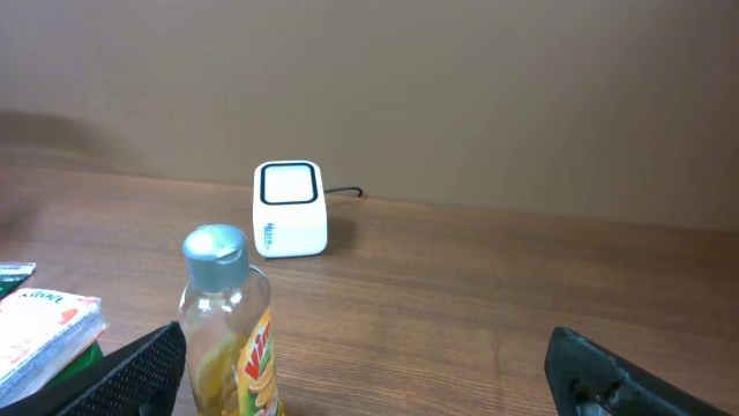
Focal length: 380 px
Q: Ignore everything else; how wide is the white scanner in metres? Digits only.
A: 0.088
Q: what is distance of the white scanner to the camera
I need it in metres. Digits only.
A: 0.454
